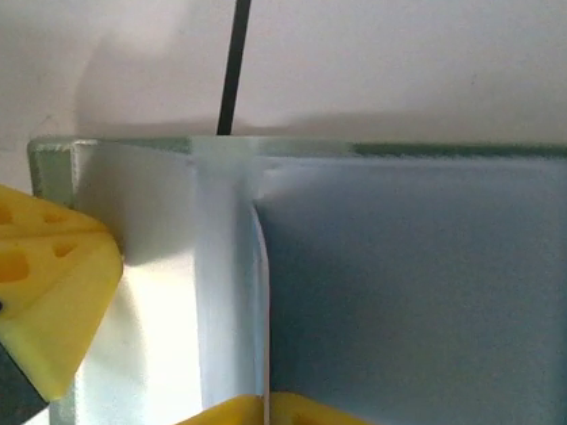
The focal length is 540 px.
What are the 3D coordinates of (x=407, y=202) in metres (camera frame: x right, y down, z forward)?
(0.024, -0.002, 0.104)

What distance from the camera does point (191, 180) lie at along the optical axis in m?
0.126

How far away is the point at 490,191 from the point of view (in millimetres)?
96

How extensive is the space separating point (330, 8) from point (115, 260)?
81 mm

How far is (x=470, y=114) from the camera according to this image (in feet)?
0.317

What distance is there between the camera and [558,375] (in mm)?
92

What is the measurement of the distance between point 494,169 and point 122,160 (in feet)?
0.298

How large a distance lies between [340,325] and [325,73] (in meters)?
0.052

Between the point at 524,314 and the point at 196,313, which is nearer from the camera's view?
the point at 524,314

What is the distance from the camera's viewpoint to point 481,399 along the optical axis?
9.9cm

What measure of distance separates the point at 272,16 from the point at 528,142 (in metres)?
0.056

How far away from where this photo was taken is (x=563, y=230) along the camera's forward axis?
9.1 cm

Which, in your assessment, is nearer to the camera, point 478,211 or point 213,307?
point 478,211

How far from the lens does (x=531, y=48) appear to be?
9.0cm

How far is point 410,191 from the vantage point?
0.339ft

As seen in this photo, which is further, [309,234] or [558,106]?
[309,234]

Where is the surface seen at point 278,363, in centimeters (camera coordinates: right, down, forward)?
(-0.1, 3.4, 12.0)

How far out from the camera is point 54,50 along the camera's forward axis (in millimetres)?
148

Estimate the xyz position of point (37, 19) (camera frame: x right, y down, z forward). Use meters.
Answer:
(-0.071, -0.055, 0.150)

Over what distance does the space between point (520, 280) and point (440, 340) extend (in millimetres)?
18

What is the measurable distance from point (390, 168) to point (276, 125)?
0.089ft

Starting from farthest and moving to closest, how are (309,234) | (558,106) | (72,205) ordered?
1. (72,205)
2. (309,234)
3. (558,106)

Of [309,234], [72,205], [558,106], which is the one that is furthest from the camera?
[72,205]
